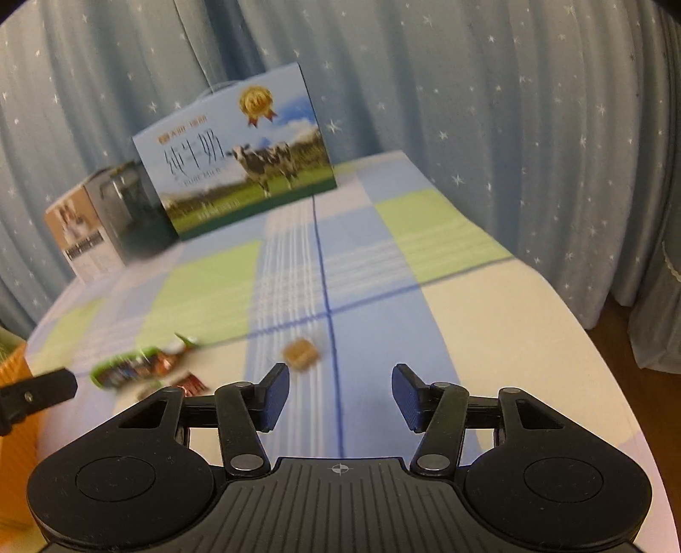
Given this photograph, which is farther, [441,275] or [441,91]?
[441,91]

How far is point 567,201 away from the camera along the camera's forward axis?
2.405 ft

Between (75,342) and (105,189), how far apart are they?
0.254 m

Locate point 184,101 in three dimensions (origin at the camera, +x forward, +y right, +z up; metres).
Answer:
(0.466, -0.293, 0.366)

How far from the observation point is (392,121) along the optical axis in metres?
0.572

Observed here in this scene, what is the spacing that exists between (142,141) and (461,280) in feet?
1.563

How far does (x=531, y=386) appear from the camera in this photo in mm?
161

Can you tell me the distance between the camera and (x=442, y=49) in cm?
47.7

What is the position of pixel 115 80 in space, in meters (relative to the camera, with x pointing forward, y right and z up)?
(0.469, -0.521, 0.499)

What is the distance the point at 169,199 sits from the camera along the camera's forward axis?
44.1 centimetres

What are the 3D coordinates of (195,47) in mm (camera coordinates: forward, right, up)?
(409, -267, 459)

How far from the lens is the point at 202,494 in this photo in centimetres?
4.5

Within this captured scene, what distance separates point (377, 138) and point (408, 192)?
278mm

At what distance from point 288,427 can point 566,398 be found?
174 millimetres

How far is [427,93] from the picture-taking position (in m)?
0.549

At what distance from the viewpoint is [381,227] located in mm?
340

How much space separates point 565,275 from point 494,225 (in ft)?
1.305

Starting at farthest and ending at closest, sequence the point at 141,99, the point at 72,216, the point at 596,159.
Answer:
the point at 596,159, the point at 141,99, the point at 72,216

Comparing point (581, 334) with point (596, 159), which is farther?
point (596, 159)

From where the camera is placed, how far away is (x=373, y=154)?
61.7cm

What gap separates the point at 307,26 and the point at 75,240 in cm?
60.7

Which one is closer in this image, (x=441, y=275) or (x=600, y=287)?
(x=441, y=275)

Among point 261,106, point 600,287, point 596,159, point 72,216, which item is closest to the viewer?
point 261,106
